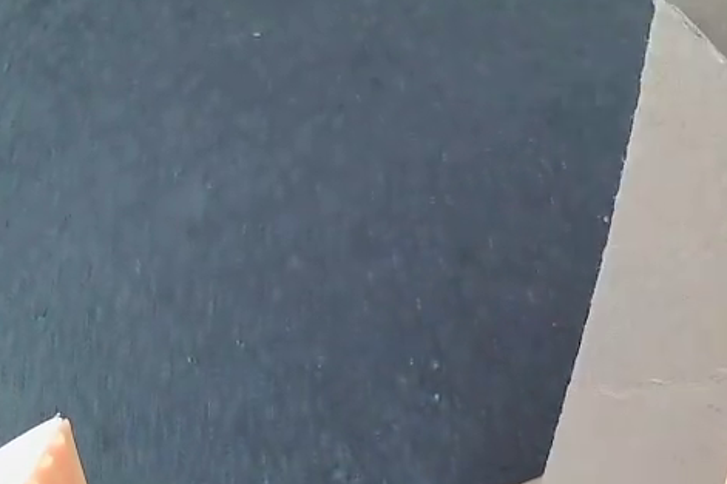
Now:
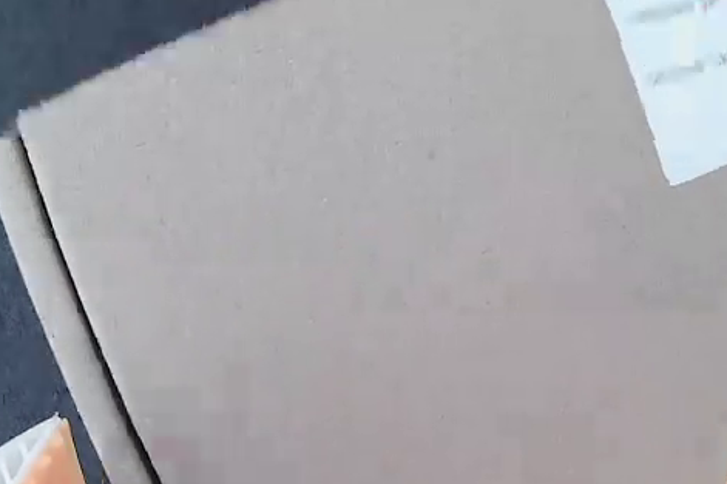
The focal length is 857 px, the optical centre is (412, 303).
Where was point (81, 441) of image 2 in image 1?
out of view
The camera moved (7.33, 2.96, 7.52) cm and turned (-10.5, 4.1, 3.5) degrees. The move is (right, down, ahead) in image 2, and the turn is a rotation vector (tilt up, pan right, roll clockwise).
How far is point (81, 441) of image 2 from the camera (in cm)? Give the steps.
In image 1: out of view, so can't triangulate
Estimated depth ≈ 19.8 cm
